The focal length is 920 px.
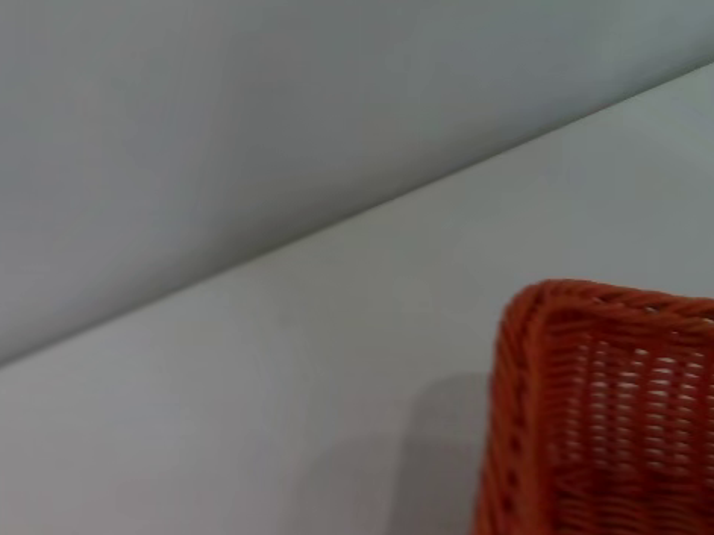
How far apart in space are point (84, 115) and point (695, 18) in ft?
1.438

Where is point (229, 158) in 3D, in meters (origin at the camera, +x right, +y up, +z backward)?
(-0.067, 0.058, -0.487)

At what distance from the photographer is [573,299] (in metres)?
0.379

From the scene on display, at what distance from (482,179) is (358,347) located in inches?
6.42

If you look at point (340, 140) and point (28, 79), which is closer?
point (28, 79)

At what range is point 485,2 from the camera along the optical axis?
514mm

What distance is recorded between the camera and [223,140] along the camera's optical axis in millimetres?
474

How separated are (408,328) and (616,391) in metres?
0.125

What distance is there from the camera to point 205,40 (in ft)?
1.384

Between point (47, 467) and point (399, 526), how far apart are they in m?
0.161

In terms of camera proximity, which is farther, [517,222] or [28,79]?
[517,222]

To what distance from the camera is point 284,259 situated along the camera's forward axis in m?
0.523

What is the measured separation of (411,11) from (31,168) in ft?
0.686

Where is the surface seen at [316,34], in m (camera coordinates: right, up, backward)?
(-0.020, 0.116, -0.459)

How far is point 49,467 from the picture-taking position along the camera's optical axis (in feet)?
1.373

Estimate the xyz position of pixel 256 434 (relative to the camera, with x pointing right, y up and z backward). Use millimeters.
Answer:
(-47, -79, -436)

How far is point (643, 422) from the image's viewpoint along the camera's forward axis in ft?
1.320

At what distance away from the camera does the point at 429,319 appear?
1.624ft

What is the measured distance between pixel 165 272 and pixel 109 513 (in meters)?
0.156

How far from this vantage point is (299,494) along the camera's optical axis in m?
0.414
